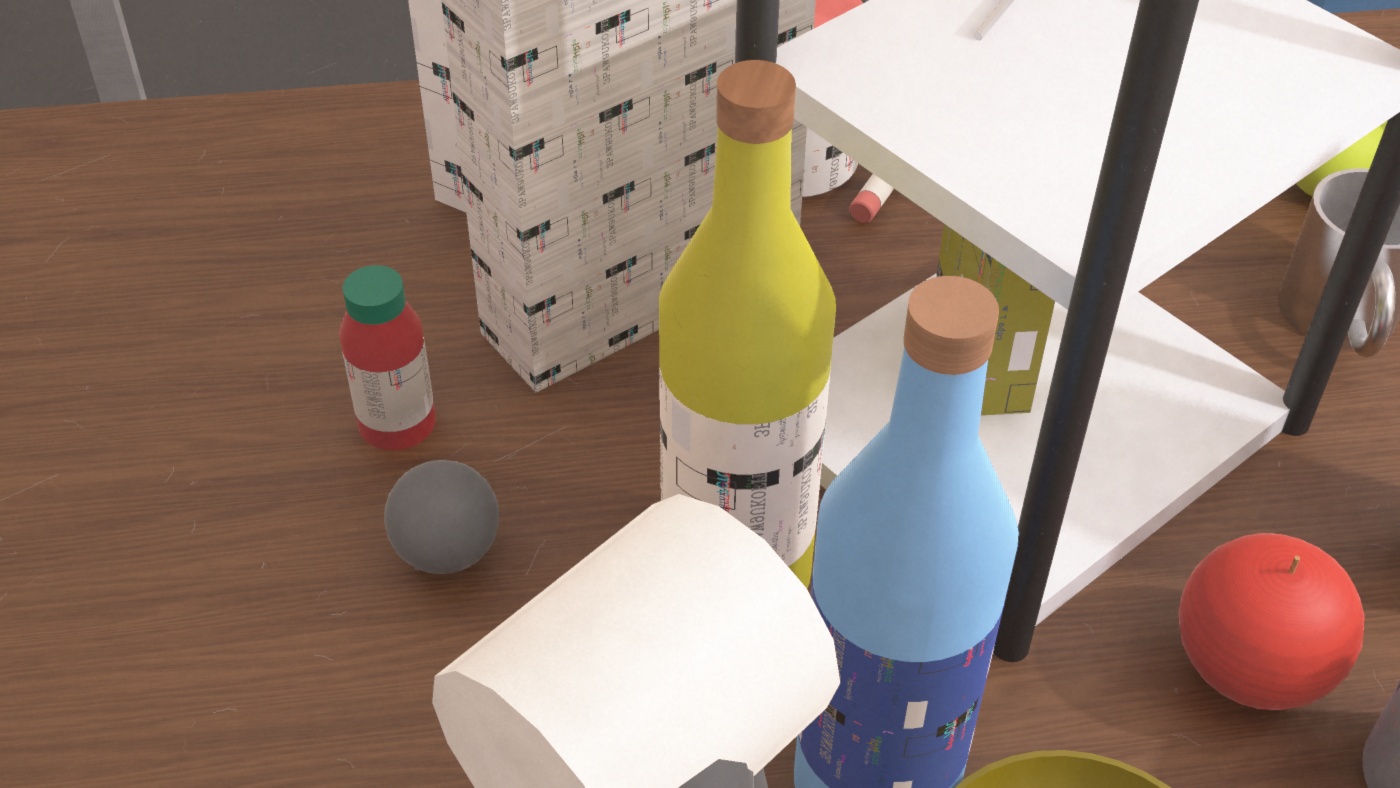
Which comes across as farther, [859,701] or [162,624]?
[162,624]

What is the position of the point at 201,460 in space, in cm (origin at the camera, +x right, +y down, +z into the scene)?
(-26.7, 3.6, 91.2)

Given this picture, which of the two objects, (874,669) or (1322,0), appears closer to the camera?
(874,669)

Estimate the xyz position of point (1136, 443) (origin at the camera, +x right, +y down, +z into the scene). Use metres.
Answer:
(0.231, 0.026, 0.904)

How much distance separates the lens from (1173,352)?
37.41 inches

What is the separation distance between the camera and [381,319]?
2.811 feet

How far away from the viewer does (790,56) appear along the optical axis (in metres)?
0.77

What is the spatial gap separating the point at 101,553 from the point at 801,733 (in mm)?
377

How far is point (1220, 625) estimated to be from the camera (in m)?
0.78

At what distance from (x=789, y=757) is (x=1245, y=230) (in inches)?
18.63

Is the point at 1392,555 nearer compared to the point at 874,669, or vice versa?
the point at 874,669

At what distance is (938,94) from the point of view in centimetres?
74.7

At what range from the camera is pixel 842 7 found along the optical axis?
3.313 feet

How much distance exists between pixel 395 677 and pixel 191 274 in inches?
12.68

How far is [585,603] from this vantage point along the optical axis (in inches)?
15.17

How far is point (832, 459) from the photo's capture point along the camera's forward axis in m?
0.89

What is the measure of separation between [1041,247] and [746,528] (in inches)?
12.61
